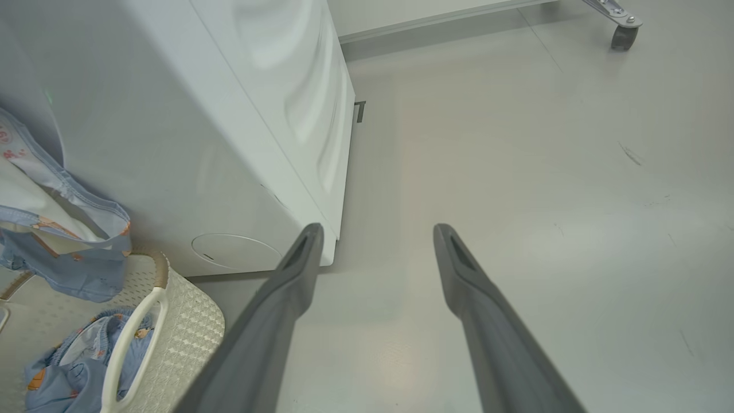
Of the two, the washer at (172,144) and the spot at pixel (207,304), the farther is the spot at pixel (207,304).
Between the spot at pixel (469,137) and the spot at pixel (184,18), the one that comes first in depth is the spot at pixel (184,18).
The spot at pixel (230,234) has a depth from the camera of 31.4 cm.
